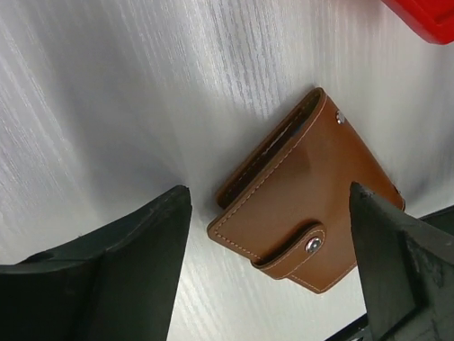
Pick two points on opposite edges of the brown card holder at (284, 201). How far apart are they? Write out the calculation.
True span ≈ 8.1 cm
Edge pixels: (252, 263), (364, 144)
Apparent span = sqrt((364 - 252)^2 + (263 - 144)^2) = 163 px
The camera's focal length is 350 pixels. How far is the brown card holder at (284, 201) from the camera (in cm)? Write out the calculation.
Depth = focal length * true span / apparent span = 350 * 8.1 / 163 = 17.4 cm
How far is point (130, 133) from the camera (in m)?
0.129
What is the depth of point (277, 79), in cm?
14.9
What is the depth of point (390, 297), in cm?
9.6
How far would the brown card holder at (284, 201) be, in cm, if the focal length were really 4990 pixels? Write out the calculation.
Depth = focal length * true span / apparent span = 4990 * 8.1 / 163 = 248.0 cm
